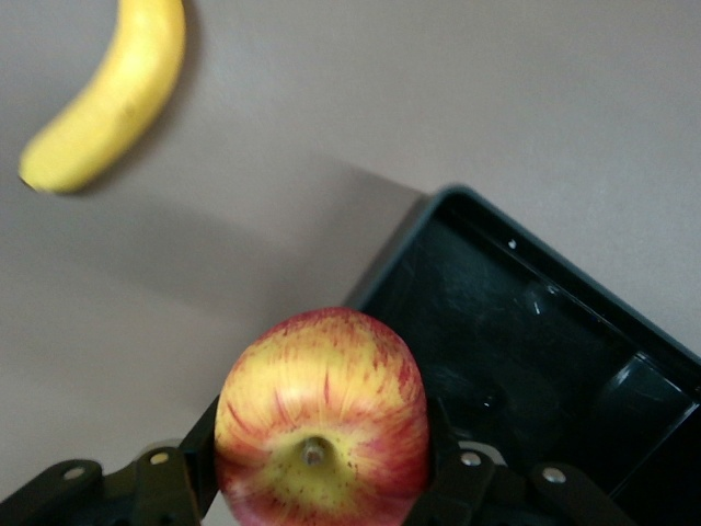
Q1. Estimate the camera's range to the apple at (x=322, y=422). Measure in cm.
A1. 11.5 centimeters

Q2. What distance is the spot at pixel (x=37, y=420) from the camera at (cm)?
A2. 37.7 centimeters

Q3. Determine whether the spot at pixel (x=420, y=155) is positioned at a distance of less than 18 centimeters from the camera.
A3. No

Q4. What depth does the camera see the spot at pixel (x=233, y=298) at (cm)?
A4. 34.8 centimeters

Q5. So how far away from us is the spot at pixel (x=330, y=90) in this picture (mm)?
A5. 310 millimeters

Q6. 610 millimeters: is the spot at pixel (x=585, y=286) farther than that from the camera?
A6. No

